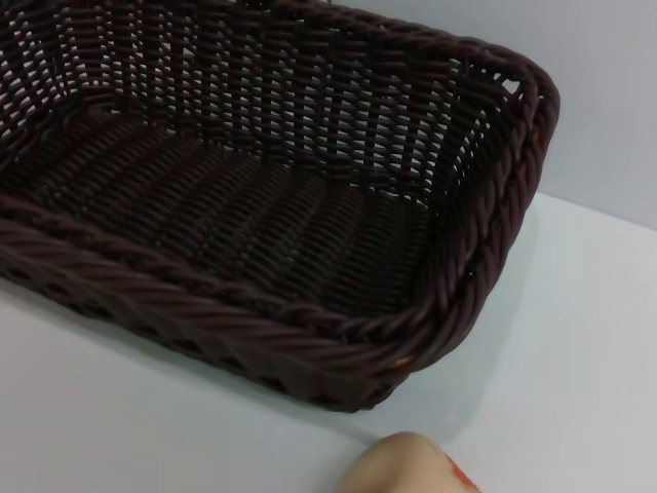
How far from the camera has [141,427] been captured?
0.833ft

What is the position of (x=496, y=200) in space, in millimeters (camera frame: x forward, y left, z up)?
(216, -56, 16)

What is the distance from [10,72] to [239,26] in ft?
0.42

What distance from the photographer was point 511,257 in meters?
0.34

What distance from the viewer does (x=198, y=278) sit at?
187mm

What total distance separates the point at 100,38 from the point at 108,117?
4.6 centimetres

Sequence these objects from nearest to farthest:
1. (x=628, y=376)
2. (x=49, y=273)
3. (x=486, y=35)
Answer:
(x=49, y=273) < (x=628, y=376) < (x=486, y=35)

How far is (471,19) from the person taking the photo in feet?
1.09

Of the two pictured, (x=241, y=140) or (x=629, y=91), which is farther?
(x=241, y=140)

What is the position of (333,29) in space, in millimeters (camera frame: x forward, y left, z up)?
(316, 1, 111)

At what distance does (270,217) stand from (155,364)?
97 millimetres

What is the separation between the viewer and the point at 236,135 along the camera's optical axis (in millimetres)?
370

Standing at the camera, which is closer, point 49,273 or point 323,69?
point 49,273

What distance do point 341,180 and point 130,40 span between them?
14.8 cm

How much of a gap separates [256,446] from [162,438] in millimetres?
38

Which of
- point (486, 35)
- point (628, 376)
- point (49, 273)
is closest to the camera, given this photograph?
point (49, 273)

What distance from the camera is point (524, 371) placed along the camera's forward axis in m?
0.29

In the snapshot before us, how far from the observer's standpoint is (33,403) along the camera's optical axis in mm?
259

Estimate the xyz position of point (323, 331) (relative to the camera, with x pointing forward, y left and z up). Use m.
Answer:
(0.178, 0.003, -0.024)

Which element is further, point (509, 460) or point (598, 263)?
point (598, 263)

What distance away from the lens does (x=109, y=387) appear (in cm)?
26.6

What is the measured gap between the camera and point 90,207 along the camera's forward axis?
0.33 meters

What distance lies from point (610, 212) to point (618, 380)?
0.12 meters
